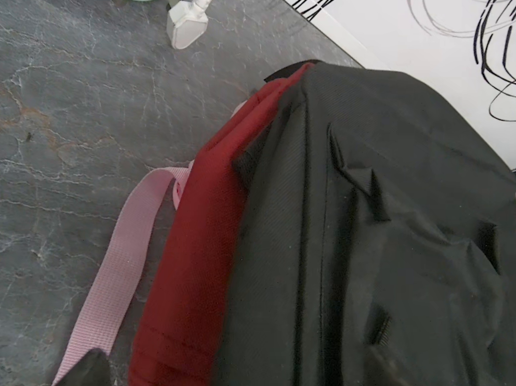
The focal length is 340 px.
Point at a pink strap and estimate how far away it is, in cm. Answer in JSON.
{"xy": [103, 312], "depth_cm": 19.1}
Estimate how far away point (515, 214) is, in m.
0.319
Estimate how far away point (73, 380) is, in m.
0.078
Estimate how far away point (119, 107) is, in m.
0.245
